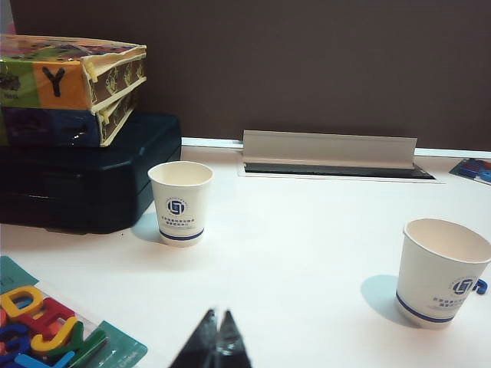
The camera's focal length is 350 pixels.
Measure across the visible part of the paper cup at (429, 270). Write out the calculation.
True size ≈ 10.1 cm
Edge pixels: (402, 313), (459, 225)
Apparent size = √((459 − 402)² + (313 − 225)²) = 105 px
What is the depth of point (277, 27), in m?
0.645
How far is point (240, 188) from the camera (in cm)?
57.5
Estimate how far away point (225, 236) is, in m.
0.441
